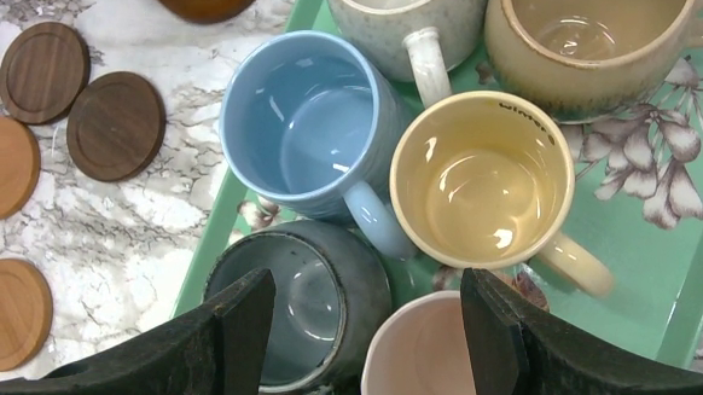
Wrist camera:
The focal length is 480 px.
The left/right displacement of the smooth wooden coaster at pixel column 25, row 294 relative to the tool tip is 28.3 centimeters left.
Measured against the claw, the tray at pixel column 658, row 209 lies right.
Moving straight along its axis, the tool tip reaches the level of the smooth wooden coaster at pixel column 25, row 294 after 11.7 centimeters.
